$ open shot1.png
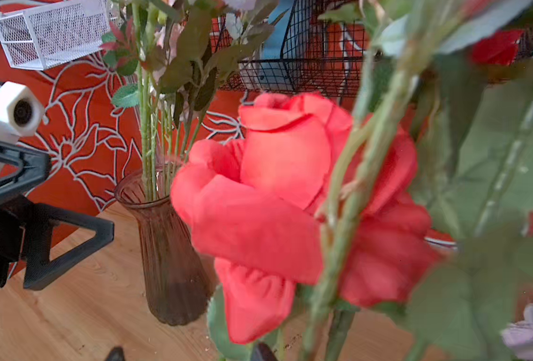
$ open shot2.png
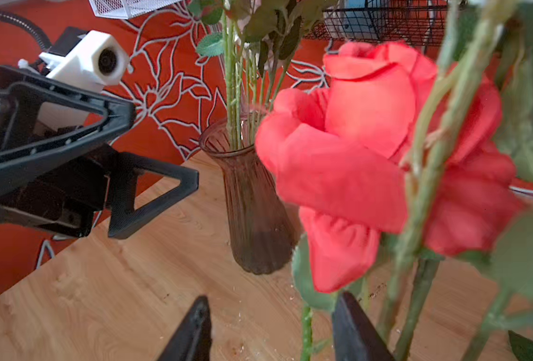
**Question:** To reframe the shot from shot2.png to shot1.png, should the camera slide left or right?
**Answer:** Right

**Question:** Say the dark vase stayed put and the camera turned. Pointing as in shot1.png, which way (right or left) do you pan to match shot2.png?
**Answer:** Left

